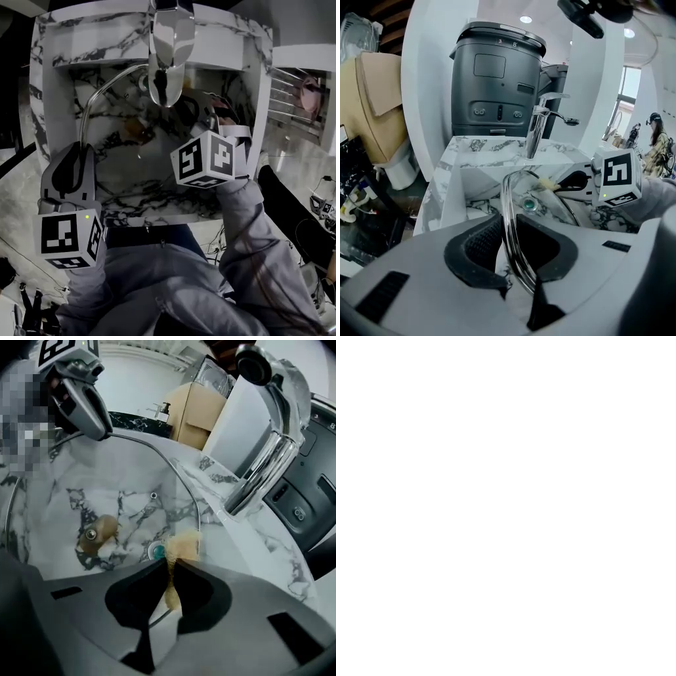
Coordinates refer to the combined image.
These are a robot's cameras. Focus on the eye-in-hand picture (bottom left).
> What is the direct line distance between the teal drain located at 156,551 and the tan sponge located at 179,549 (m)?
Approximately 0.102 m
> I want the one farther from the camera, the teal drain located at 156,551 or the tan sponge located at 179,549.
The teal drain
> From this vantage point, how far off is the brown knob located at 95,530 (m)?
Approximately 0.120 m
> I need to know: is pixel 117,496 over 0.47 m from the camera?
Nope
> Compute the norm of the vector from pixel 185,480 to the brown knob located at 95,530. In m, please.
Approximately 0.179 m
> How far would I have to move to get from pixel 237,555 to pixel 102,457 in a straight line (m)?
Approximately 0.318 m
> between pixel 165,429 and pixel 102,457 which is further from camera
Pixel 165,429
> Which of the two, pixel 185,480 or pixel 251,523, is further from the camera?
Pixel 185,480
